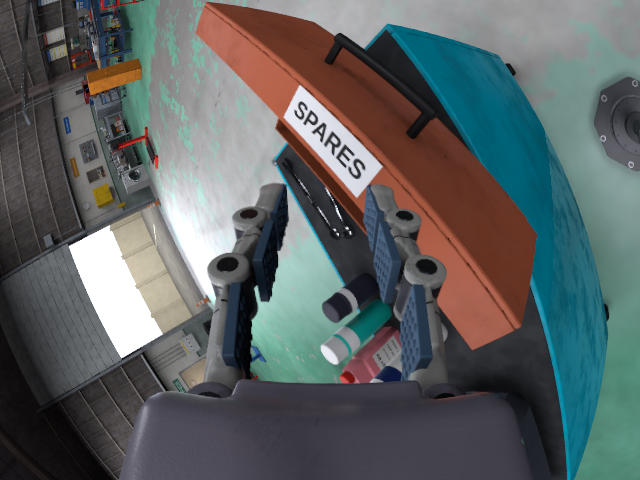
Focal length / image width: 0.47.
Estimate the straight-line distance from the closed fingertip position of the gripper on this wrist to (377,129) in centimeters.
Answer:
12.0

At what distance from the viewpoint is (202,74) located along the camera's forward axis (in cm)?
300.4

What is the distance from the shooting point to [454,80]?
48.3 cm

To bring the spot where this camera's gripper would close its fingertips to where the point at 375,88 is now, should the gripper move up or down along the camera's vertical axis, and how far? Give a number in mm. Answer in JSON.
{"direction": "up", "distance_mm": 156}

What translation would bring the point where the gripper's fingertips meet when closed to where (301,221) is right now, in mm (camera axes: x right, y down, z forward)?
(-175, -163, 2620)

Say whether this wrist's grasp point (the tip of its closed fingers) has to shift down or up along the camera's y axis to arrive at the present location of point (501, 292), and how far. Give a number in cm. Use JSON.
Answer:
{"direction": "down", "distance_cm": 4.4}

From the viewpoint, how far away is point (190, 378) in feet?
38.90

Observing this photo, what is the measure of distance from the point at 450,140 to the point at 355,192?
0.565 ft

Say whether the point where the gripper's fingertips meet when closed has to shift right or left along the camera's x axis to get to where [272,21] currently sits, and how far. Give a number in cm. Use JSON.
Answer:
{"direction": "left", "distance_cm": 6.3}

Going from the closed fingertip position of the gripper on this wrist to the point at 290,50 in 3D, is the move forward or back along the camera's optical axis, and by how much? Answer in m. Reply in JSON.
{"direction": "forward", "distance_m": 0.111}

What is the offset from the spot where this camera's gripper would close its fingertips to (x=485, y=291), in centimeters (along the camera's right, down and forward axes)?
(10.9, 4.4, 3.8)

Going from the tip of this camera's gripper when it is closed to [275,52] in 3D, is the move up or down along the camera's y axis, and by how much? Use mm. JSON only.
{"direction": "up", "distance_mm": 161}

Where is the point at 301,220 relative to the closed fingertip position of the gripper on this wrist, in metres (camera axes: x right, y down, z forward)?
(-0.175, -0.172, 2.613)

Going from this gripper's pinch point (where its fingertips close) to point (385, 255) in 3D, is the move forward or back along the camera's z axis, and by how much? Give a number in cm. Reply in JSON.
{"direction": "back", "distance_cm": 3.2}

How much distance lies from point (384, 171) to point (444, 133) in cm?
17.2

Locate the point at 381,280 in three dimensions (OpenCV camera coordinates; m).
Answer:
(0.024, 0.016, 0.115)

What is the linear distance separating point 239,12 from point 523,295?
1.364 ft

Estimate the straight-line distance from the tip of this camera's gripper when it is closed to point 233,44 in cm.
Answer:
24.8

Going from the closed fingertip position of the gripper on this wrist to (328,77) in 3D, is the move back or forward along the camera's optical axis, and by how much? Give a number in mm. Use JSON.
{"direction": "forward", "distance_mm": 106}

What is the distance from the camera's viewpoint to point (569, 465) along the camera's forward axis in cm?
44.6
